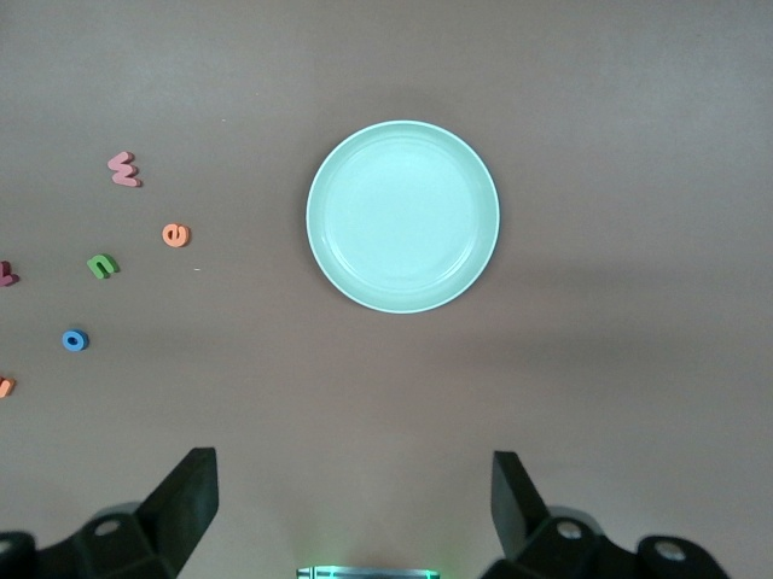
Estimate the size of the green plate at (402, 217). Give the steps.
True span ≈ 19.9 cm
Edge pixels: (306, 217), (500, 217)
Span in pixels = 500 − 306 = 194 px
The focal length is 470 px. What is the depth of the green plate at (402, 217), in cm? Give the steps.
Depth = focal length × true span / span in pixels = 470 × 19.9 / 194 = 48.2 cm
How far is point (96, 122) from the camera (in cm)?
47.7
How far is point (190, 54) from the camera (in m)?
0.460
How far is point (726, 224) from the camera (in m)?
0.502
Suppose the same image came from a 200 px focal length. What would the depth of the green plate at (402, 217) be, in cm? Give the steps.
Depth = focal length × true span / span in pixels = 200 × 19.9 / 194 = 20.5 cm
